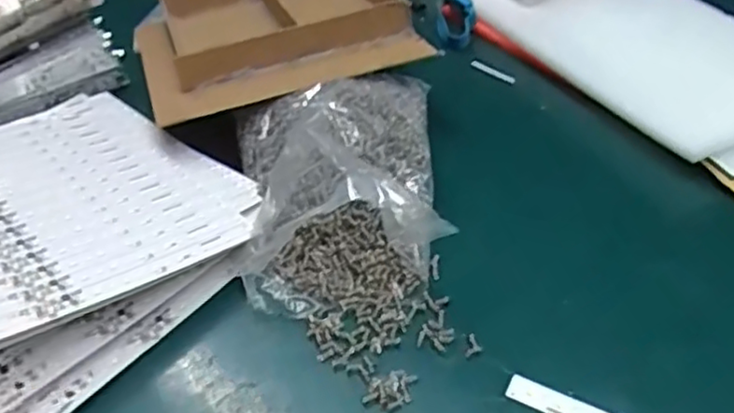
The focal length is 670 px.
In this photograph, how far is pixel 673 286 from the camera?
0.495 m

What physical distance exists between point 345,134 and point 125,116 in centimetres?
23.2

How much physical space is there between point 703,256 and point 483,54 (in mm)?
331

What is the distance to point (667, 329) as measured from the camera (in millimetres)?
466

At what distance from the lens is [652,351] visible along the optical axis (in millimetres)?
454

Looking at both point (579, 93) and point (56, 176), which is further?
point (579, 93)

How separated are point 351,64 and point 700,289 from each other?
34.4 centimetres

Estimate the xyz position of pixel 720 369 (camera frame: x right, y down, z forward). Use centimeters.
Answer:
(23.2, 10.7, 44.2)

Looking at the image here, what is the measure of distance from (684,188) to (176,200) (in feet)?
1.380

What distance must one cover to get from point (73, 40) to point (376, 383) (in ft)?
1.498

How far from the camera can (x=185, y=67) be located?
59.0 centimetres

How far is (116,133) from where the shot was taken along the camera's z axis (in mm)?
599

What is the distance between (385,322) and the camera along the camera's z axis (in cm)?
47.6

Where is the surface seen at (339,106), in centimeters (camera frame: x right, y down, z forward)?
(-2.2, -7.9, 53.8)

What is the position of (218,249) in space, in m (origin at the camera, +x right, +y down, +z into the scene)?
(-0.108, 0.031, 0.487)

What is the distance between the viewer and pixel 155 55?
76.6 centimetres

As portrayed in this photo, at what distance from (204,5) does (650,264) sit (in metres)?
0.540

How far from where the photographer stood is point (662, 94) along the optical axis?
0.625 m

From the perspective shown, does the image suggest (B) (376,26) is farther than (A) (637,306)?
Yes

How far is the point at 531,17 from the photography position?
2.434 feet

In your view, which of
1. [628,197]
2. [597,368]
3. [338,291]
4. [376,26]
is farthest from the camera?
[376,26]

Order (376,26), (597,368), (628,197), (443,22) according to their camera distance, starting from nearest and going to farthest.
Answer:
(597,368) < (628,197) < (376,26) < (443,22)

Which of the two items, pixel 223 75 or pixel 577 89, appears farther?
pixel 577 89
